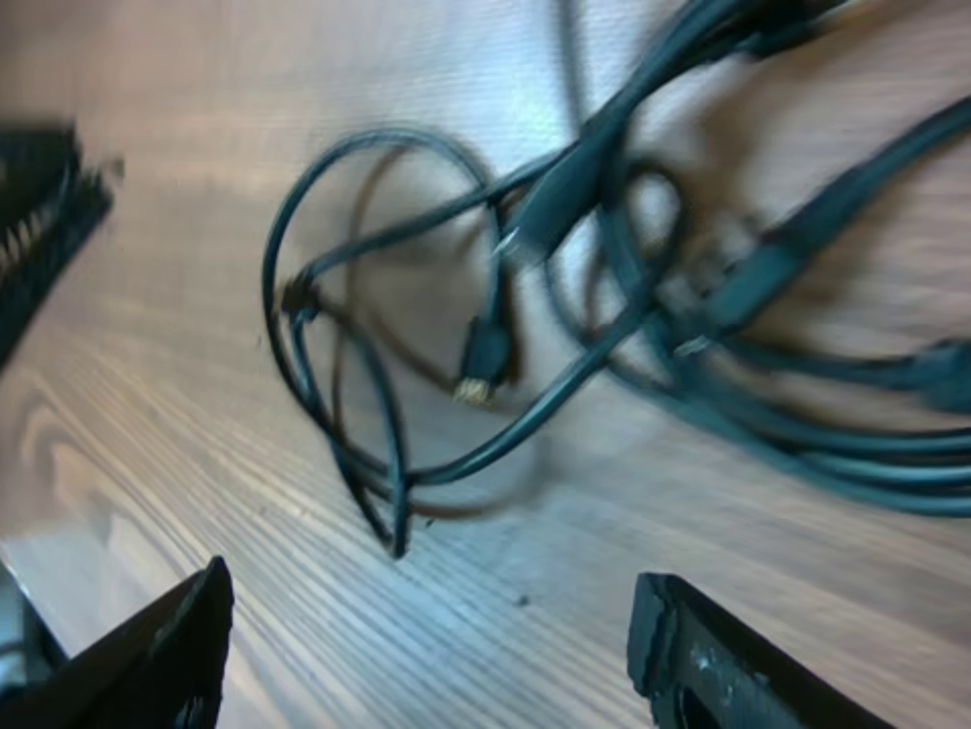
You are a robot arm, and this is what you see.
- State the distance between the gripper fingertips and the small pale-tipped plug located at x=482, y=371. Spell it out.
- five inches
